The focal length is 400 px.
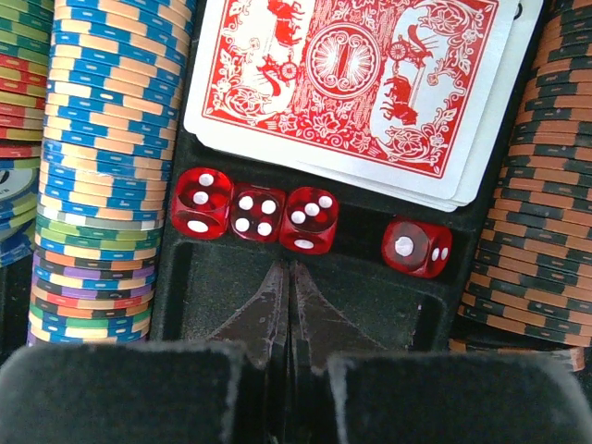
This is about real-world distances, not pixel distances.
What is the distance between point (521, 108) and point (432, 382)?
11.2 cm

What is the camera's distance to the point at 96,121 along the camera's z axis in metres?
0.110

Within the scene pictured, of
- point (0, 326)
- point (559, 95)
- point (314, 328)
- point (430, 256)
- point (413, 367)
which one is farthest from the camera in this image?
point (0, 326)

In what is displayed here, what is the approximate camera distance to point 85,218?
11.5 centimetres

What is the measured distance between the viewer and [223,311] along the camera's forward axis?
0.158 metres

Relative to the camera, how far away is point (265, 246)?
5.45 inches

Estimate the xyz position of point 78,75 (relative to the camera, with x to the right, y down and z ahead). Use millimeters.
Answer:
(-59, -40, 107)

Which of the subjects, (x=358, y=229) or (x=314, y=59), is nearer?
(x=314, y=59)

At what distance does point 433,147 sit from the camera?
0.118 metres

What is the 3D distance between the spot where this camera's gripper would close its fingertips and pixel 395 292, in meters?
0.041

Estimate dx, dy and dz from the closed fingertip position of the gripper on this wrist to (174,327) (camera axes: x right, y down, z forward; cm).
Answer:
(-4.4, 2.4, 0.3)

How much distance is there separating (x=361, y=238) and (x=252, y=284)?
47mm

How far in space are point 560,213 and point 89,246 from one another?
13.2 cm

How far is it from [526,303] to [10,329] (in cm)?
19.5

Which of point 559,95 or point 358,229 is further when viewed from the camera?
point 358,229

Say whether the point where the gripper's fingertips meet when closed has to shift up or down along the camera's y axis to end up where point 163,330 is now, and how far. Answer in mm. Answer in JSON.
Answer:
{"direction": "down", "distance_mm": 22}

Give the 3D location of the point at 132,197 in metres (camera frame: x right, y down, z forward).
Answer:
(-0.049, -0.007, 0.119)

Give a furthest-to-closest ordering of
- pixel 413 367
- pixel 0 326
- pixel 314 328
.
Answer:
pixel 0 326 > pixel 314 328 > pixel 413 367

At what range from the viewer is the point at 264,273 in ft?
0.501

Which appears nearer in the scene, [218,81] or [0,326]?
[218,81]

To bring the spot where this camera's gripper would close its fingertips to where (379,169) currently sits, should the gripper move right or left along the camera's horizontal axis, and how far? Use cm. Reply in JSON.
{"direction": "right", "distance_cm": 2.8}

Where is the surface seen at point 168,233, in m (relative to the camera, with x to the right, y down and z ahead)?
(-0.043, 0.004, 0.135)

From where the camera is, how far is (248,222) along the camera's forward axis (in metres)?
0.129

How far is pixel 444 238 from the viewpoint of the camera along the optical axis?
12.7 centimetres

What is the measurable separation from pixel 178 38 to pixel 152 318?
9.4 centimetres

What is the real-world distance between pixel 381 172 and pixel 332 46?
0.128 ft

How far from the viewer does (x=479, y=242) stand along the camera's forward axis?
12.5cm
